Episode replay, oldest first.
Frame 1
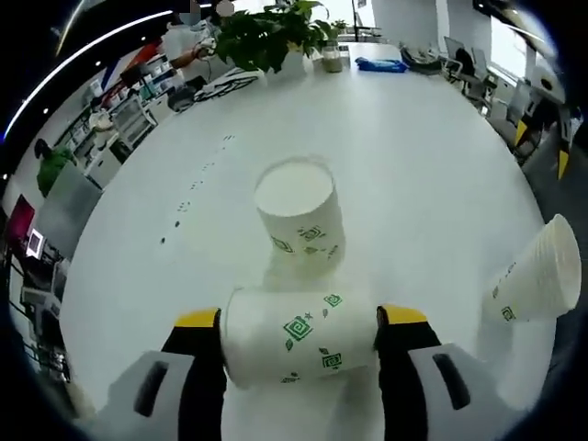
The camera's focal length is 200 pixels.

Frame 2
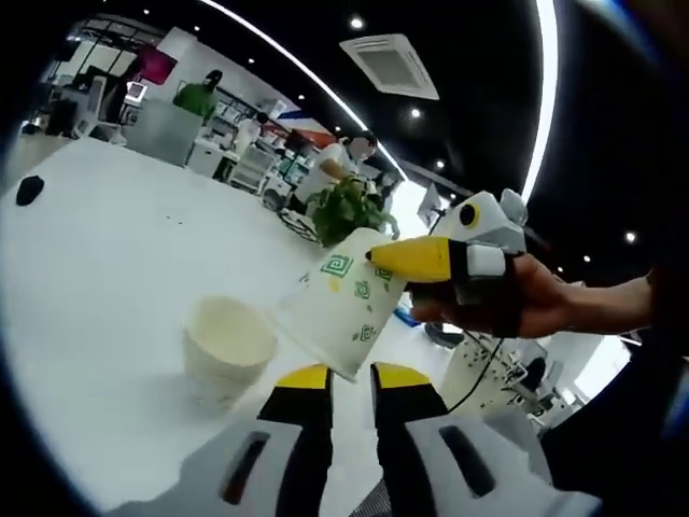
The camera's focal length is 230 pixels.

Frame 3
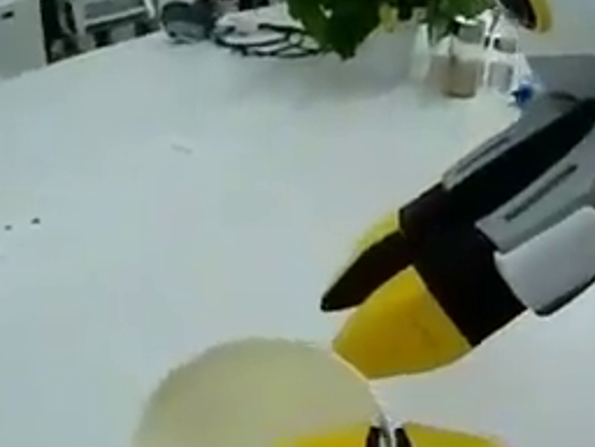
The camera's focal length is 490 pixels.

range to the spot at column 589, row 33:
11.6 centimetres
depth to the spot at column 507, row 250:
12.1 centimetres
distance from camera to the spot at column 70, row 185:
53.2 centimetres
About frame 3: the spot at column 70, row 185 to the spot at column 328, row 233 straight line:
31.2 centimetres
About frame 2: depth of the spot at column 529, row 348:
273.2 centimetres
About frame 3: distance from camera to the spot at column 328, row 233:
44.9 centimetres
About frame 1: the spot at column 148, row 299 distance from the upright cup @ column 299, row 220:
24.8 centimetres
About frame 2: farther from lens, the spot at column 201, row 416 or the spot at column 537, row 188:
the spot at column 537, row 188
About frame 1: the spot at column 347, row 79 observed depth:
44.6 centimetres
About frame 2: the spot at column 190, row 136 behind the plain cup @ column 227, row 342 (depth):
86.5 centimetres
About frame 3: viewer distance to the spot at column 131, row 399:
30.4 centimetres
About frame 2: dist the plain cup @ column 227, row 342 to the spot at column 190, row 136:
148.8 centimetres
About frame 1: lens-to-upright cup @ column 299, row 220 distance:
11.8 centimetres
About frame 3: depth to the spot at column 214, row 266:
41.4 centimetres
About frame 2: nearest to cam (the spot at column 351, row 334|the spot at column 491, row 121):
the spot at column 351, row 334
